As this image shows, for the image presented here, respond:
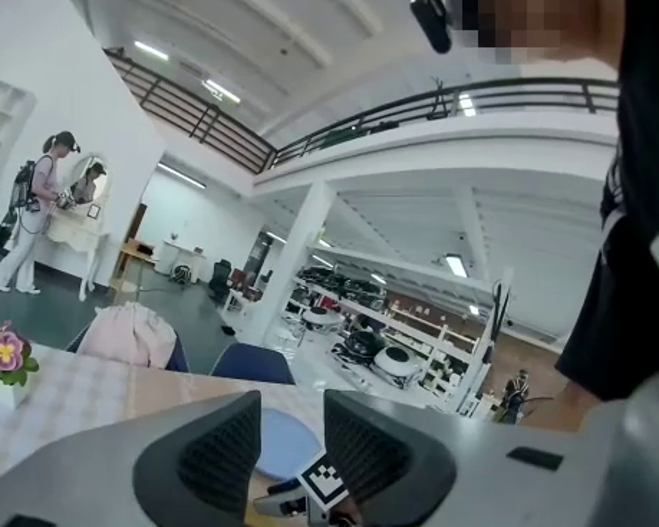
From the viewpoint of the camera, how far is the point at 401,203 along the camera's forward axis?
2.93m

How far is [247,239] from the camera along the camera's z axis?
558.3 cm

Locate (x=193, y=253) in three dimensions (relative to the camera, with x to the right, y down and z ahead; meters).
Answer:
(-3.210, -0.304, 4.527)

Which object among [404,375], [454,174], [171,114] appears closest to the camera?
[404,375]

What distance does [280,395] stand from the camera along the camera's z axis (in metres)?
0.69

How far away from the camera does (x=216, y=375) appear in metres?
0.64

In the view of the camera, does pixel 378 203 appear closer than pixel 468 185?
No

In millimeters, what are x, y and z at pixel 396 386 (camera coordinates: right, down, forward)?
(498, 847, 1371)

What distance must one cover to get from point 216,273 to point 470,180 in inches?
205.95

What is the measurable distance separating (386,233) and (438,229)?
120.9cm

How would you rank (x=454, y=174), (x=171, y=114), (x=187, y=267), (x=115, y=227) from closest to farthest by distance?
(x=454, y=174), (x=115, y=227), (x=171, y=114), (x=187, y=267)

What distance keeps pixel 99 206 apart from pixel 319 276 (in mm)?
2759

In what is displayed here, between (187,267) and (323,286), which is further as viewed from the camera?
(187,267)

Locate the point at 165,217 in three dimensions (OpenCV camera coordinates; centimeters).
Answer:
(-369.0, -116.3, 410.8)

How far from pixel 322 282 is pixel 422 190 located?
1580 millimetres

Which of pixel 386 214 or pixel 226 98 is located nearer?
pixel 386 214

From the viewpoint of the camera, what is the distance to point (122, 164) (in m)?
1.82

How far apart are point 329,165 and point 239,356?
98.46 inches

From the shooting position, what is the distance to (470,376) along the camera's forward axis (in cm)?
101.9

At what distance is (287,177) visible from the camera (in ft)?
11.11

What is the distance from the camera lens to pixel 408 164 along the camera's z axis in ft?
6.01

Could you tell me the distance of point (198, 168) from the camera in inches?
147.34

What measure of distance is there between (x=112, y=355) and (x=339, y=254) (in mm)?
1984
